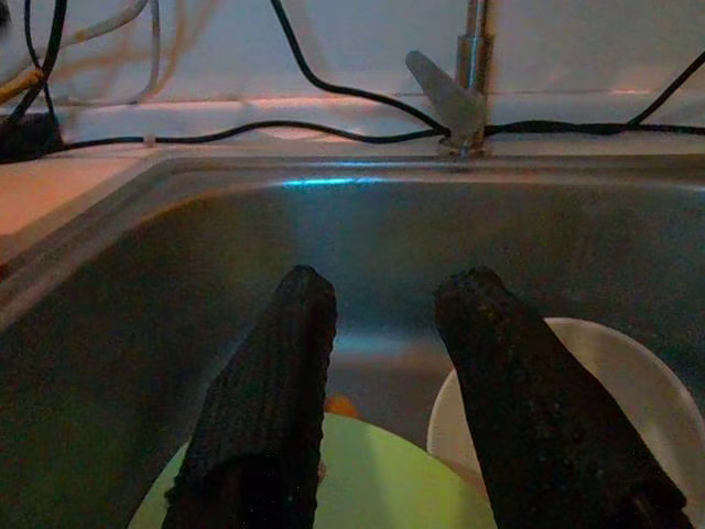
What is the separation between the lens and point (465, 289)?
92 mm

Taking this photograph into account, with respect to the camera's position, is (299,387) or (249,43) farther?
(249,43)

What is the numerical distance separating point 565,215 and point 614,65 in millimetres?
147

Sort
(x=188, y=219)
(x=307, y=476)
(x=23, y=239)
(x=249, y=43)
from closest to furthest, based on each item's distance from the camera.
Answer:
1. (x=307, y=476)
2. (x=23, y=239)
3. (x=188, y=219)
4. (x=249, y=43)

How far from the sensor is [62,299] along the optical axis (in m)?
0.227

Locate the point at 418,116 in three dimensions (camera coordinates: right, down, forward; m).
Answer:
(0.057, -0.125, 0.383)

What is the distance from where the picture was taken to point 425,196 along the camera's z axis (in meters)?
0.345

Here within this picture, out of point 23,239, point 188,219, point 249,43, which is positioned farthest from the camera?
point 249,43

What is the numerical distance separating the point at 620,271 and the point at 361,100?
0.844 feet

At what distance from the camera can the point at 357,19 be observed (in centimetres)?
36.5

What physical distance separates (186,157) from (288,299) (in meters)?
0.343

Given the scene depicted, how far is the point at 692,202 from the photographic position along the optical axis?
1.001 feet

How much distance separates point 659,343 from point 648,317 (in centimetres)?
2.3

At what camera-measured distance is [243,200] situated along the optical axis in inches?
13.51

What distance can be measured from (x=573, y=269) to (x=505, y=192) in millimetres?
86

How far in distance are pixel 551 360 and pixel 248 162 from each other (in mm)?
338

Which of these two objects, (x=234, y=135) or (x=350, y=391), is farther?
(x=234, y=135)

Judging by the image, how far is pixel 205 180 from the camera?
0.348 metres

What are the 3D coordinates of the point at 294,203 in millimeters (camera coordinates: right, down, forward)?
(-46, -45, 352)

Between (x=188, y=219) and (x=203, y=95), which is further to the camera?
(x=203, y=95)

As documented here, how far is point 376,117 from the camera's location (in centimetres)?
39.8

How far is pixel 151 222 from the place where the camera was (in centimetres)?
29.8

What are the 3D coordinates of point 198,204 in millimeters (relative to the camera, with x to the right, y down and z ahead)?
(-114, -41, 326)
